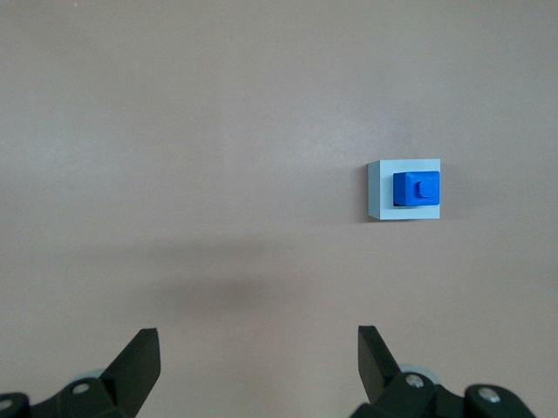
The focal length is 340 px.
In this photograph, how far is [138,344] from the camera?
0.123 metres

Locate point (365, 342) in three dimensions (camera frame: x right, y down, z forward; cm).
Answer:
(3.2, 5.1, 12.9)

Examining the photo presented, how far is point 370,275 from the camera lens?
1.948 ft

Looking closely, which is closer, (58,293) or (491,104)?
(491,104)

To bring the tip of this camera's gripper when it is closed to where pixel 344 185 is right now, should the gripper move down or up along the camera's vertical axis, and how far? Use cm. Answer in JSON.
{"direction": "up", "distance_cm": 9.4}

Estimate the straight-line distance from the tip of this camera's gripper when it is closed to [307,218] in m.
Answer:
0.439

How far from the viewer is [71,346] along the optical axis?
2.004 feet

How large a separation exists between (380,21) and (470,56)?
0.535 feet

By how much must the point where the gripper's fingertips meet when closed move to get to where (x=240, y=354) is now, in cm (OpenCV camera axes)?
(-6.8, 21.1, 45.3)

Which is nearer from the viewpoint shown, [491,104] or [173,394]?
[491,104]

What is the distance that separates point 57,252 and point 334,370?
545 millimetres

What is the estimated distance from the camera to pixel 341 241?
591mm

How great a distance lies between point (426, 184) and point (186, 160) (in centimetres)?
39.0

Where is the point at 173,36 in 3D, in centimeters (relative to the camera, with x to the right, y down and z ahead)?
(-18.8, -29.7, 56.9)

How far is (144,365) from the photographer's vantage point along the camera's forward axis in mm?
125

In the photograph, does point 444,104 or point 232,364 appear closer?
point 444,104

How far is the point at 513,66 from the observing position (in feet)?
1.845

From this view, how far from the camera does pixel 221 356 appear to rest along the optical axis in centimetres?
60.9

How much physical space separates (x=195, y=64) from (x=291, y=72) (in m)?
0.165

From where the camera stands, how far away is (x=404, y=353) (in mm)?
603

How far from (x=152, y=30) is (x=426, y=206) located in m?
0.538

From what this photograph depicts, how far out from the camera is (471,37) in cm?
56.0

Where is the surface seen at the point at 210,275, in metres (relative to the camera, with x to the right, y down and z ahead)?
(-0.129, 0.118, 0.599)

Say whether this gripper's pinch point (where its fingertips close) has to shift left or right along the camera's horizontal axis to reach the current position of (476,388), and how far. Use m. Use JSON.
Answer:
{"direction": "right", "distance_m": 0.063}

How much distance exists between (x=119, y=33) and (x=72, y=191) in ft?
0.938
